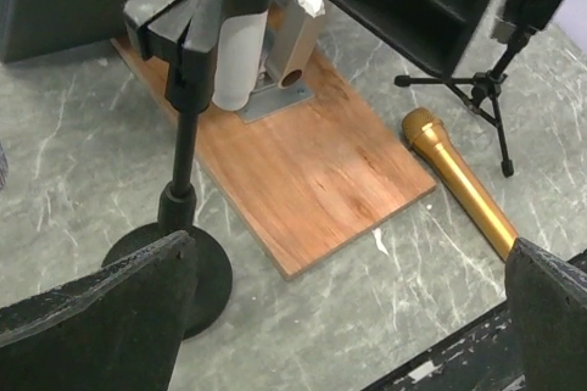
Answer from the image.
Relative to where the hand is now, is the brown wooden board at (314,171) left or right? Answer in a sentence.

In the photo, the brown wooden board at (314,171) is found to the left of the gripper.

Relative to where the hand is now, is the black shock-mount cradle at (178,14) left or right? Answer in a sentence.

In the photo, the black shock-mount cradle at (178,14) is found to the left of the gripper.

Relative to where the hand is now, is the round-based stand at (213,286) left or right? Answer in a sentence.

In the photo, the round-based stand at (213,286) is found to the left of the gripper.

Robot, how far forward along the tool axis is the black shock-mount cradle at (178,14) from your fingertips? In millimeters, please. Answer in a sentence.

Moving straight along its axis, the tool tip reaches the level of the black shock-mount cradle at (178,14) after 110 millimeters.

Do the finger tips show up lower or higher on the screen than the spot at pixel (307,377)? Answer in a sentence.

The finger tips are higher in the shot.

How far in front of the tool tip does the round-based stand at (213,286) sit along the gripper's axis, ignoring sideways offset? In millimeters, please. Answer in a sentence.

Moving straight along its axis, the tool tip reaches the level of the round-based stand at (213,286) after 137 millimeters.

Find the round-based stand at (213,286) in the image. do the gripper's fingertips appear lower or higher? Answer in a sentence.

The gripper's fingertips are higher in the image.

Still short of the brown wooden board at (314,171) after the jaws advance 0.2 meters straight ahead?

Yep.

